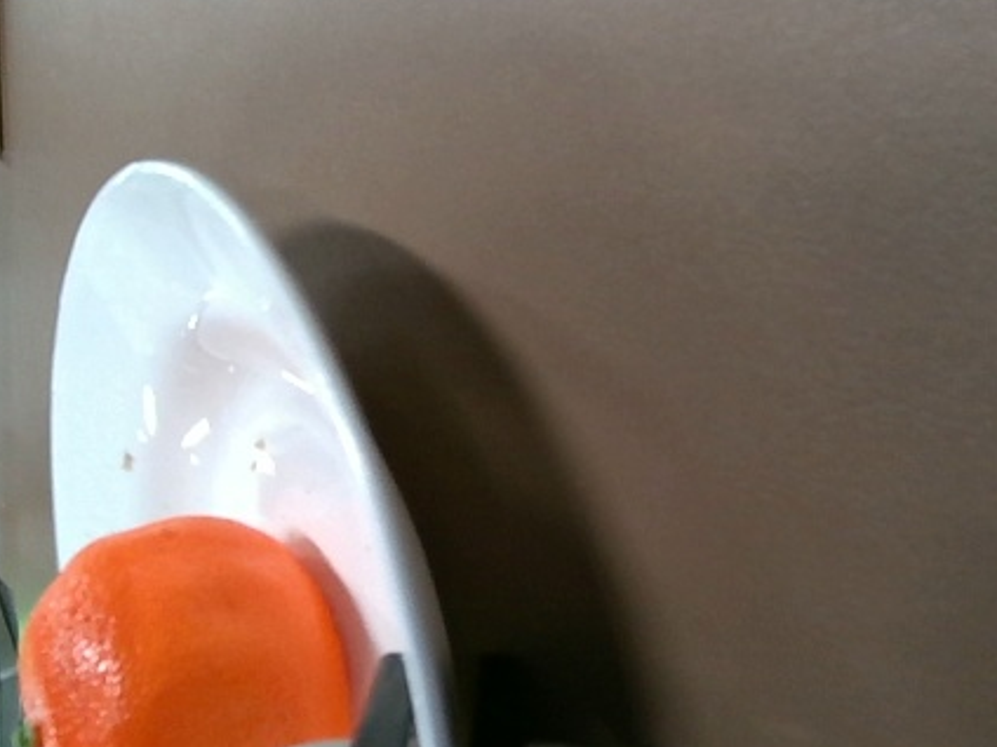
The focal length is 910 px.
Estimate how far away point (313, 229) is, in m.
0.196
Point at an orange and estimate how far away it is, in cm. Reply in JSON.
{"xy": [177, 649], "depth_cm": 16.2}
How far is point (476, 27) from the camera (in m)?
0.144
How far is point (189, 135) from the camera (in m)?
0.255
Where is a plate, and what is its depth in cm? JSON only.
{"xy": [198, 388], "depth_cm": 22.4}
